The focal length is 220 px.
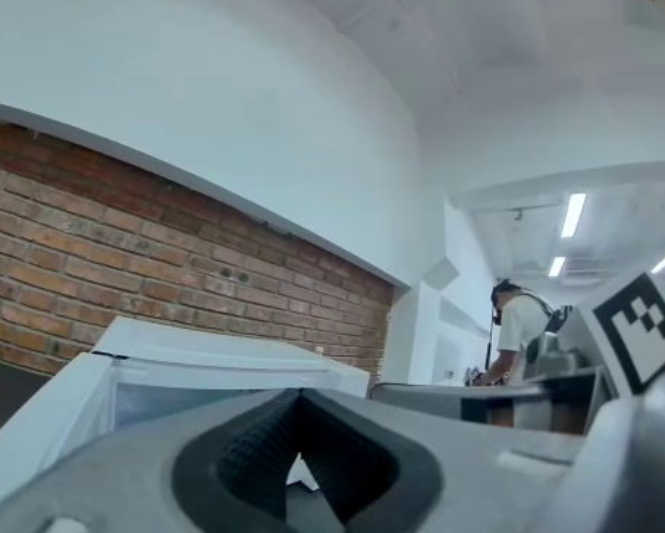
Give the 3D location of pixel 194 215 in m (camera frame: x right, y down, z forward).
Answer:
(-0.463, -0.184, 0.662)

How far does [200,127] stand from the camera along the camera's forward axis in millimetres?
572

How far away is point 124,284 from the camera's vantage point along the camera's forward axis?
0.486m

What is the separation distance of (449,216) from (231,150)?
4.748 feet

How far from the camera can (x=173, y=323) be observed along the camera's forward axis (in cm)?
58.2

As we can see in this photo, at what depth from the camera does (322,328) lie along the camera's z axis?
40.95 inches

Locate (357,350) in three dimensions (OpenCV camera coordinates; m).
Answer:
(0.150, 0.477, 1.222)

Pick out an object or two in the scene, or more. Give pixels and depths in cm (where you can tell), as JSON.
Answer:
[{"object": "person", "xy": [515, 331]}, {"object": "microwave", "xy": [231, 360], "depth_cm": 28.1}]

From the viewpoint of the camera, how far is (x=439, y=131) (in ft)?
5.745

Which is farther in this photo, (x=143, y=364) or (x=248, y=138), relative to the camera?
(x=248, y=138)

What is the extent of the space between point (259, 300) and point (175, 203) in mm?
463

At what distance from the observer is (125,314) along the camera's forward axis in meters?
0.478

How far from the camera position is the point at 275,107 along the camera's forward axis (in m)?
0.786

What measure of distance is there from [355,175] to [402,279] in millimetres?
676

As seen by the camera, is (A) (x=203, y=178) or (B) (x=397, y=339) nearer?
(A) (x=203, y=178)

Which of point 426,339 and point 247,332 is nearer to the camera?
point 247,332

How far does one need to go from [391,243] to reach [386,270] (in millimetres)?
175

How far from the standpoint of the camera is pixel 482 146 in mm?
1470
